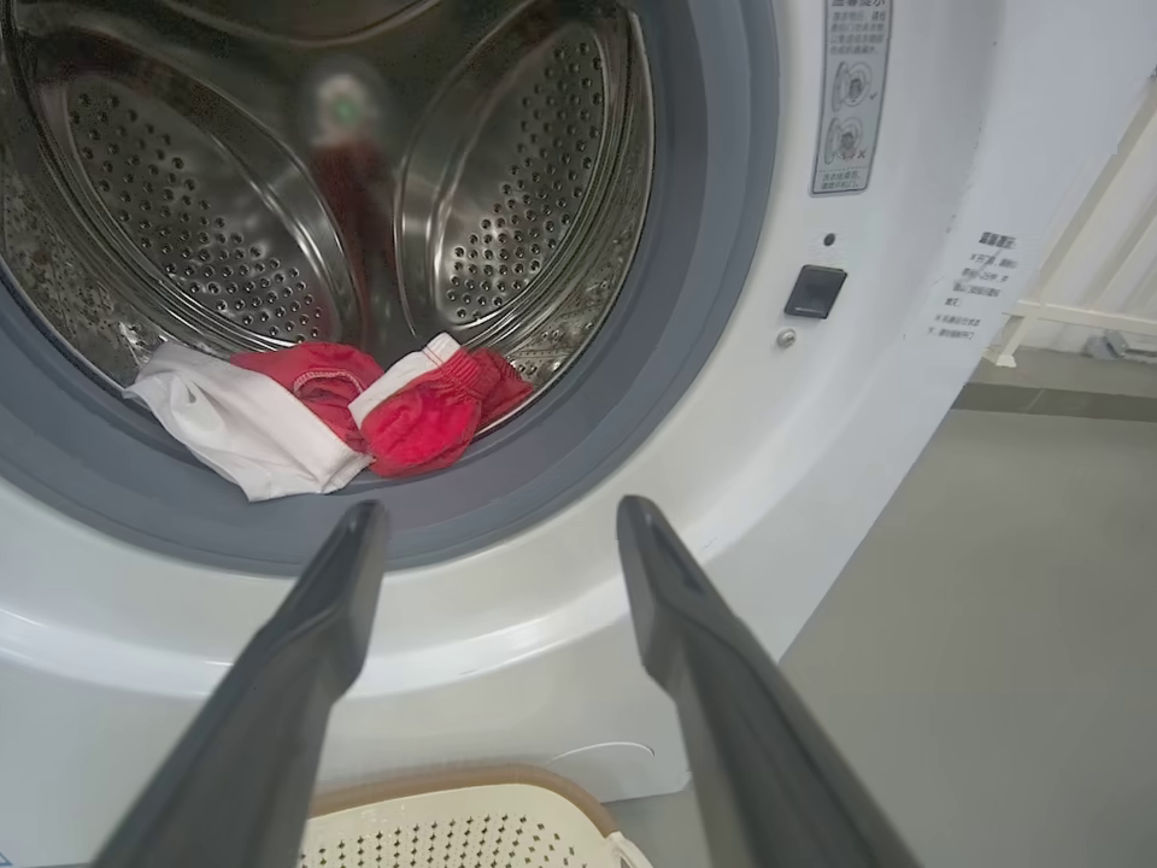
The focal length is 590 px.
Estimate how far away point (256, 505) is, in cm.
31.1
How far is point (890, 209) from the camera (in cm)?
24.4
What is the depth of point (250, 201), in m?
0.535
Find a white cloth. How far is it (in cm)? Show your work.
Position in the image: (224, 408)
Opposite edges: (156, 352), (326, 492)
Size in the image = sqrt((326 - 156)**2 + (492 - 352)**2) = 220 px
Actual size ~ 12.6 cm
Depth = focal length * actual size / size in the image = 590 * 12.6 / 220 = 33.8 cm
